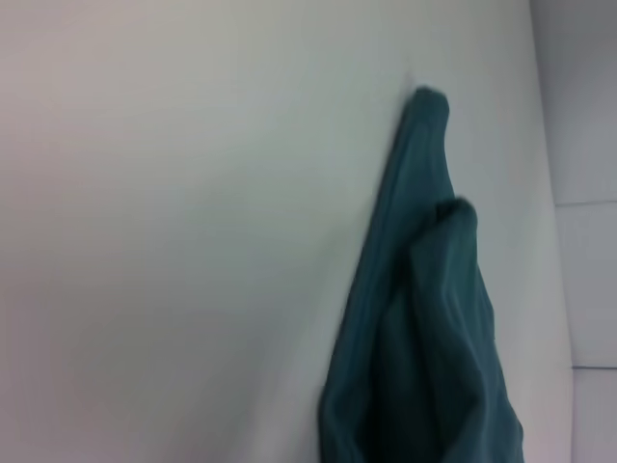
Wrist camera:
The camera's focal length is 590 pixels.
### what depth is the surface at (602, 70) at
Approx. 822 mm.

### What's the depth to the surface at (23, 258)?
Approx. 91 mm.

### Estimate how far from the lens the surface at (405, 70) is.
Approx. 279 mm.

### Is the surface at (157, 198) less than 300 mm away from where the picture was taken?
Yes.

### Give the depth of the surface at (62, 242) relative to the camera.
Approx. 98 mm.

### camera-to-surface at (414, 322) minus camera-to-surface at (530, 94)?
Approx. -527 mm.

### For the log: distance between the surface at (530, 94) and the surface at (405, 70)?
Approx. 534 mm.

